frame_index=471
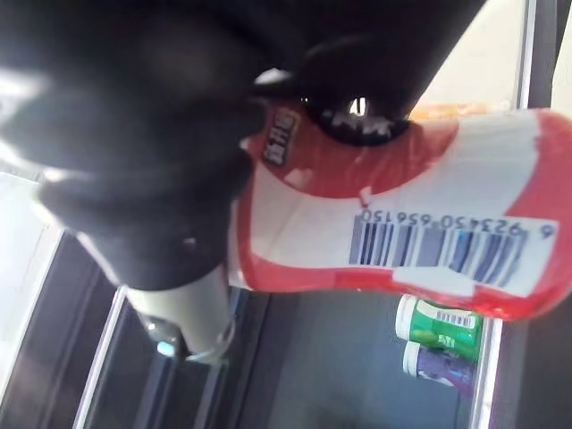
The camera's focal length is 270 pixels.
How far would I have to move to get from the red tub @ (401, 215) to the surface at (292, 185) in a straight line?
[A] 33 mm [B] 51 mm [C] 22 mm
A

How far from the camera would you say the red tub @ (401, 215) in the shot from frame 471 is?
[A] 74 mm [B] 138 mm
A

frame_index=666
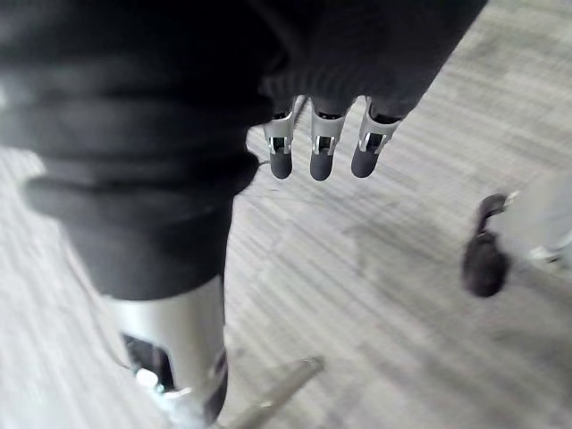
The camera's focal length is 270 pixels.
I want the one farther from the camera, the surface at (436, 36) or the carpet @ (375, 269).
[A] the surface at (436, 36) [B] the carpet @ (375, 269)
B

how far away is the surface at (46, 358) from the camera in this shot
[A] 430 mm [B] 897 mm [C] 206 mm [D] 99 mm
B

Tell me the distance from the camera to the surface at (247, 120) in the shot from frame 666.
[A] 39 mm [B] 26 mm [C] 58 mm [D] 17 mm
C

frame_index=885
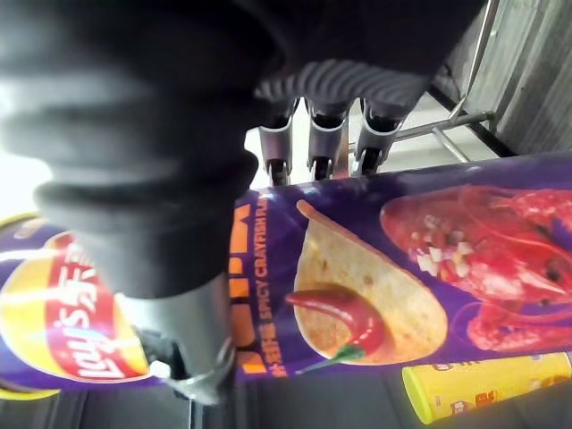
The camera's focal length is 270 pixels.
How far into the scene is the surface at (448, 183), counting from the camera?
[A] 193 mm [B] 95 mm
B

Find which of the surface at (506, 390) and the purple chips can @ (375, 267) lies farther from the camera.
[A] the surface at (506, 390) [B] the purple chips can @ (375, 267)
A

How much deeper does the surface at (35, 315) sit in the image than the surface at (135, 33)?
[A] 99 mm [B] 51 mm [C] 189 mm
B

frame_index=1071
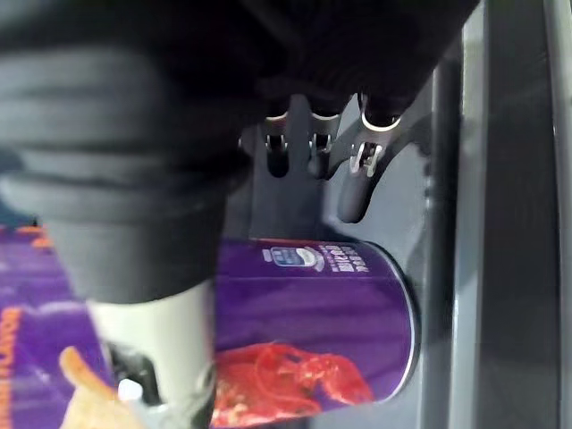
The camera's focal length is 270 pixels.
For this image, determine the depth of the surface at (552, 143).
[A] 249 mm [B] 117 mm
B

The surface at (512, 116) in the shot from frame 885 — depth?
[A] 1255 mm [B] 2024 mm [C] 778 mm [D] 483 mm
C

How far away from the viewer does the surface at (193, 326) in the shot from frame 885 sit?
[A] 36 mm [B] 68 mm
B

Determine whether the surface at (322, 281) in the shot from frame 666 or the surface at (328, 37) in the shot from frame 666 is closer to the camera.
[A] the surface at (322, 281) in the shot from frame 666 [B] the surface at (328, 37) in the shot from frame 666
B

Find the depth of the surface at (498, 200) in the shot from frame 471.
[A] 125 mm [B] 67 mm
B

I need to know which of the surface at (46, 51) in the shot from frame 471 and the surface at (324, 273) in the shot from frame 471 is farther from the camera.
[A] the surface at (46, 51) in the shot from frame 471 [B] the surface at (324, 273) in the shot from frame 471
B

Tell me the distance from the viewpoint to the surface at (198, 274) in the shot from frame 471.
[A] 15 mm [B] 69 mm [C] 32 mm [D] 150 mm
B

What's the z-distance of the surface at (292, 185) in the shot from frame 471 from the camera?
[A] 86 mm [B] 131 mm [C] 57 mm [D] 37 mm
A

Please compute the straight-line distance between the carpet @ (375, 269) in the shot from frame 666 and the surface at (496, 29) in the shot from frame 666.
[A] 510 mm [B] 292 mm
A

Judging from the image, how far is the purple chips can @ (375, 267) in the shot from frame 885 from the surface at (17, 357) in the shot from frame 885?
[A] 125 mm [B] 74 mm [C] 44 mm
A

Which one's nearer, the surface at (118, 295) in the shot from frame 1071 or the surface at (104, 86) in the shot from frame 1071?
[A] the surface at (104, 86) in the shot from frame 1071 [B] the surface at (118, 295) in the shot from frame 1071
A

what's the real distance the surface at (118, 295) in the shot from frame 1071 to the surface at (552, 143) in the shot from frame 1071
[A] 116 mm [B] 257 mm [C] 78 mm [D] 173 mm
D

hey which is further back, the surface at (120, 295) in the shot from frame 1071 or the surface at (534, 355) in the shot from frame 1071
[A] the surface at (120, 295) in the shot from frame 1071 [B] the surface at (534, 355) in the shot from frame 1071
B

